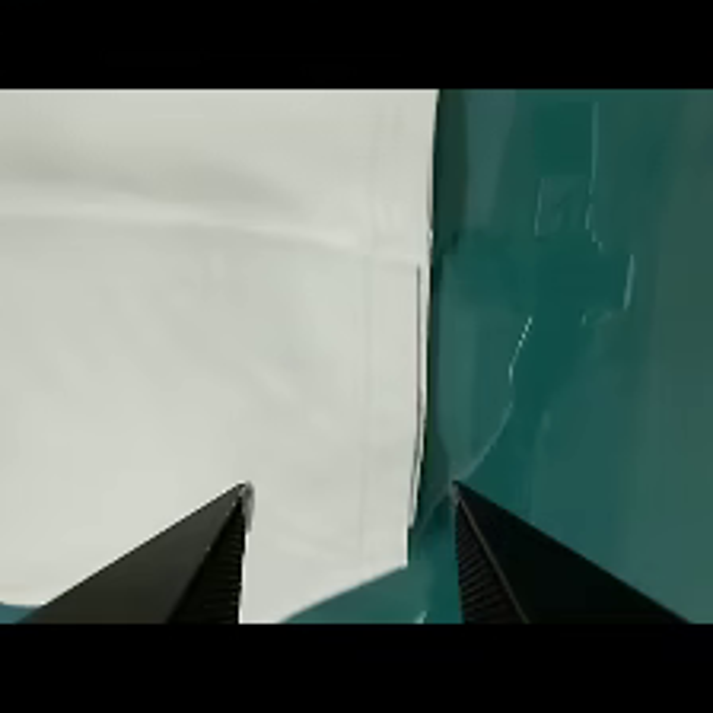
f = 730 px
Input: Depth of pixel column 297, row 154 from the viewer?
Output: It's roughly 29 centimetres from the lens.
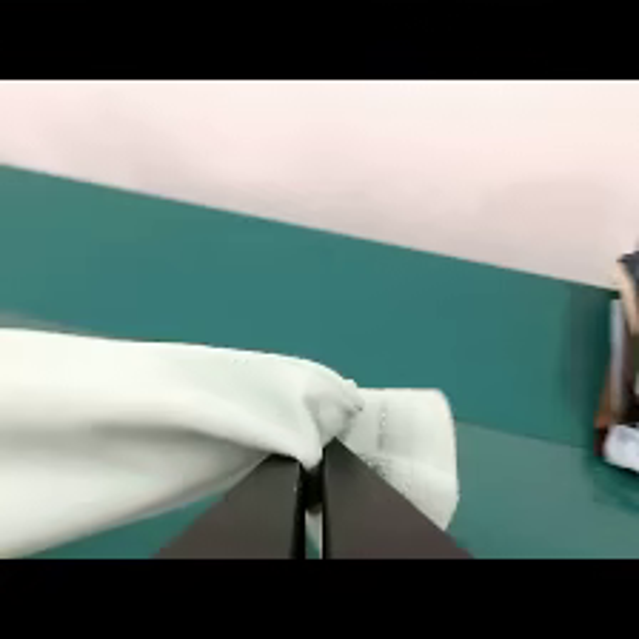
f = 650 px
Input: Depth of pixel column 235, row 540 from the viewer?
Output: It's roughly 11 centimetres from the lens.
